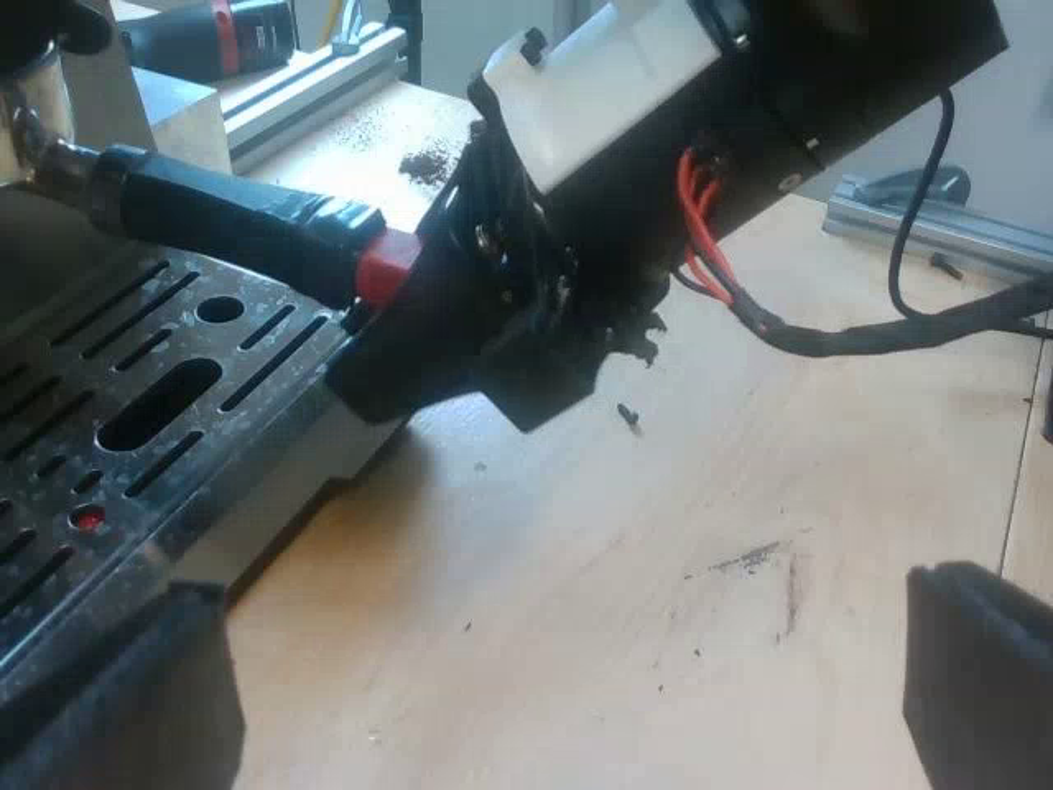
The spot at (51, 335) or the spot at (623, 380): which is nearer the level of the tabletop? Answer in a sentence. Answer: The one that's lower is the spot at (623, 380).
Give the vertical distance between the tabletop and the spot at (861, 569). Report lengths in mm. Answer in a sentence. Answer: The spot at (861, 569) is 0mm above the tabletop.
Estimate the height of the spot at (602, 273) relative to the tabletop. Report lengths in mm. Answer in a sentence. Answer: Relative to the tabletop, the height of the spot at (602, 273) is 163mm.
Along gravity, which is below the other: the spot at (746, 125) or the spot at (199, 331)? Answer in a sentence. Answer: The one that's lower is the spot at (199, 331).
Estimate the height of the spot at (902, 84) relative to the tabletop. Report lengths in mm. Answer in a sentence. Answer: Measured up from the tabletop, the spot at (902, 84) is at 219mm.
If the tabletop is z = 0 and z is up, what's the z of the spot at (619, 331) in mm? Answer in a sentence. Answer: Measured up from the tabletop, the spot at (619, 331) is at 143mm.
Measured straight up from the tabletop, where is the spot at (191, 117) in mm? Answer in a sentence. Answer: Relative to the tabletop, the height of the spot at (191, 117) is 73mm.
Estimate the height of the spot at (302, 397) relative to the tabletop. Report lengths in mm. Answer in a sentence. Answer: Measured up from the tabletop, the spot at (302, 397) is at 56mm.
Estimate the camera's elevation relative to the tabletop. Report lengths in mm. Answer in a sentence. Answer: The lens's height over the tabletop is 306mm.
